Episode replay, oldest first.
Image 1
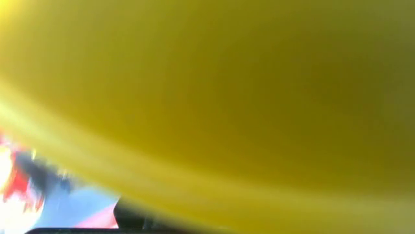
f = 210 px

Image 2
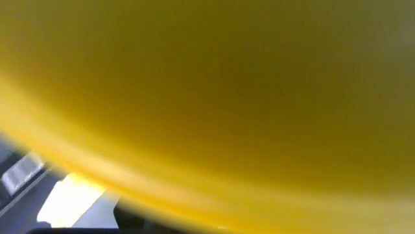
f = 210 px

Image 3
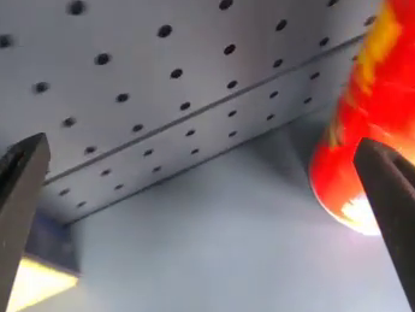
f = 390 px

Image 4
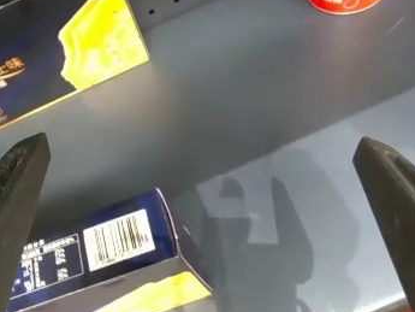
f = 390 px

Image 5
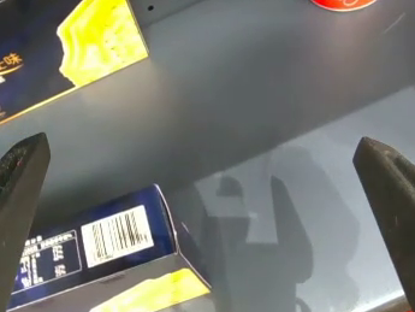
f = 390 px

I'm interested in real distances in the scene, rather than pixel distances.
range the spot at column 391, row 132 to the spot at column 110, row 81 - 22cm
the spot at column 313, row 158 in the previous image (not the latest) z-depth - 29cm
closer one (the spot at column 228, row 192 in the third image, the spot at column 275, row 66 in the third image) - The spot at column 275, row 66 in the third image
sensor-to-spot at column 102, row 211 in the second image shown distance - 25cm
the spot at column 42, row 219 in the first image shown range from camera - 32cm
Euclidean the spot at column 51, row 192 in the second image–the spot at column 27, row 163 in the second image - 3cm
